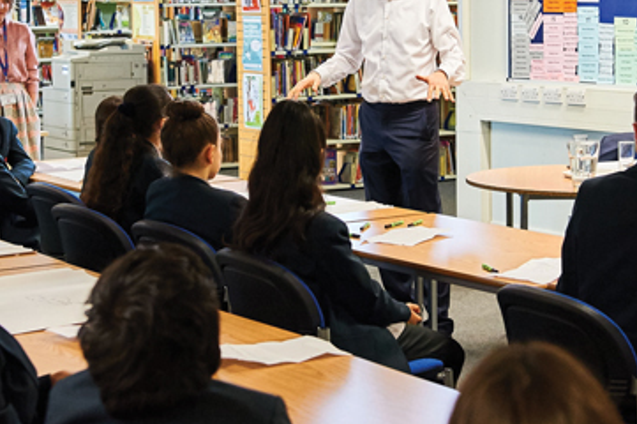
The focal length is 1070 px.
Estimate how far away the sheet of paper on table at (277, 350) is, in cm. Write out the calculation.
Edges: (221, 357), (334, 346)
Real size ≈ 24.2 cm
Apparent size = sqrt((334 - 221)^2 + (357 - 346)^2) = 114 px
Distance from the camera = focal length * real size / apparent size = 1070 * 24.2 / 114 = 227.1 cm
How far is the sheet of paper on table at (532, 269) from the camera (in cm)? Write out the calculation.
Edges: (494, 274), (560, 274)
Real size ≈ 18.9 cm
Apparent size = 560 - 494 = 66 px
Distance from the camera = focal length * real size / apparent size = 1070 * 18.9 / 66 = 306.4 cm
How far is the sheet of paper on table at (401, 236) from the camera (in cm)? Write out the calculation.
Edges: (367, 240), (442, 233)
Real size ≈ 25.2 cm
Apparent size = sqrt((442 - 367)^2 + (240 - 233)^2) = 75 px
Distance from the camera = focal length * real size / apparent size = 1070 * 25.2 / 75 = 359.5 cm
